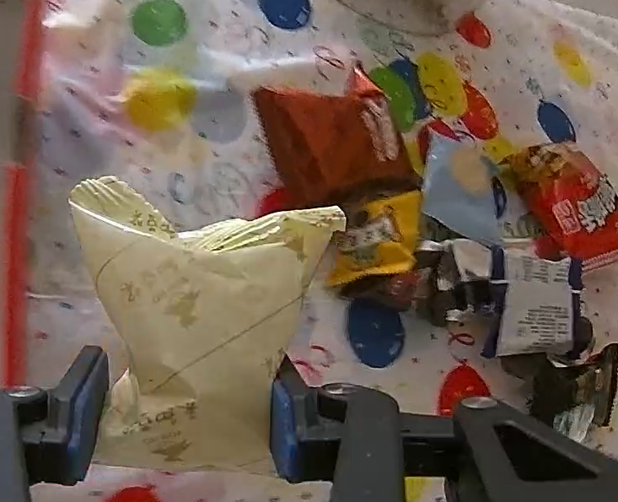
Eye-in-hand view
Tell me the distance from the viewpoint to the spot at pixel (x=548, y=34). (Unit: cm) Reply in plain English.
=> In this image, the depth of the spot at pixel (x=548, y=34) is roughly 56.2 centimeters.
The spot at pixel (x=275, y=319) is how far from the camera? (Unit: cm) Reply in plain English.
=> The camera is separated from the spot at pixel (x=275, y=319) by 13.2 centimeters.
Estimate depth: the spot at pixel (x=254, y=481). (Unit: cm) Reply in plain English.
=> In this image, the depth of the spot at pixel (x=254, y=481) is roughly 28.9 centimeters.
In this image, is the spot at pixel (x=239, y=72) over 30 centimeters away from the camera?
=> Yes.
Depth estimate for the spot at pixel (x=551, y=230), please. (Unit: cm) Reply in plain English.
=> The estimated depth of the spot at pixel (x=551, y=230) from the camera is 41.2 centimeters.
